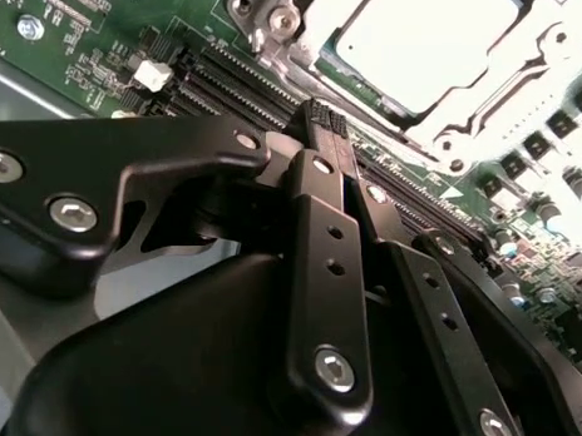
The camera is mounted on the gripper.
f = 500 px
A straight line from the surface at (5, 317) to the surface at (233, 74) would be 12.0 cm long.
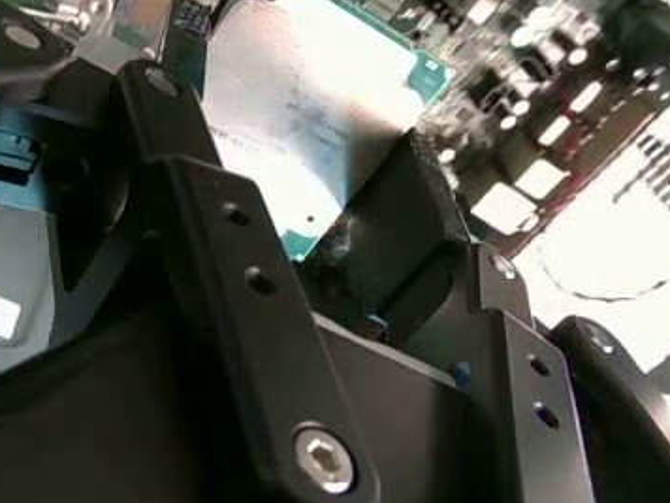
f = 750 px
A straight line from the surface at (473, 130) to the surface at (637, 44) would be 7.2 cm long.
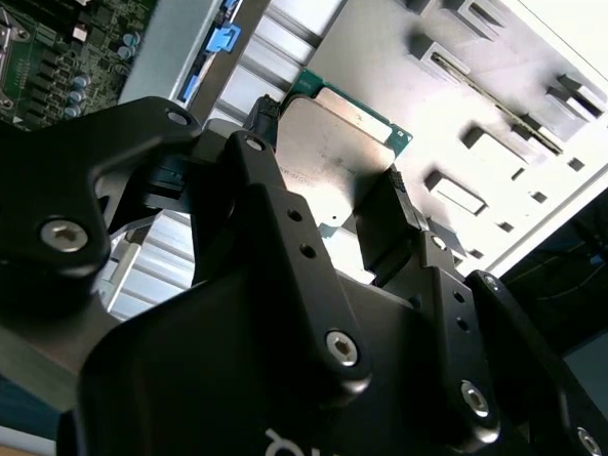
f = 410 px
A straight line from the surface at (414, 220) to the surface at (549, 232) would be 34.0 cm long.
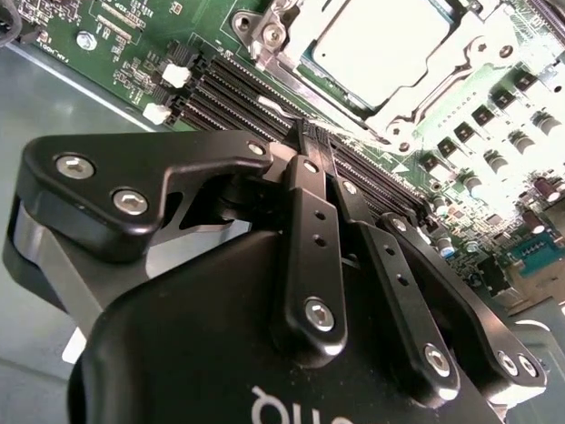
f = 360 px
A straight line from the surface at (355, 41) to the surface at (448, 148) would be 7.3 cm long.
